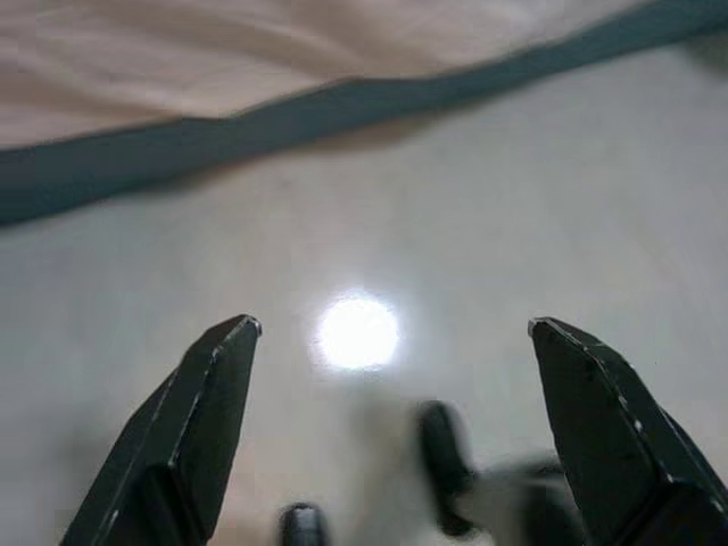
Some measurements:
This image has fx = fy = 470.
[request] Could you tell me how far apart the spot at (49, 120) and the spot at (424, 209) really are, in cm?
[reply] Somewhere around 53.5 cm.
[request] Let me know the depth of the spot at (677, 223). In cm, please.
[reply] Around 85.9 cm.
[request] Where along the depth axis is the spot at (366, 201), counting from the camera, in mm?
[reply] 784 mm.
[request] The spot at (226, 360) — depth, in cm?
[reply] 8.9 cm from the camera.
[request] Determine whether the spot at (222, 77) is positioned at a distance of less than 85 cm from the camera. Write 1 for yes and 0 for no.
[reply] 1
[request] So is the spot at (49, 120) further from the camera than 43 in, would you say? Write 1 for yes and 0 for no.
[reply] 0
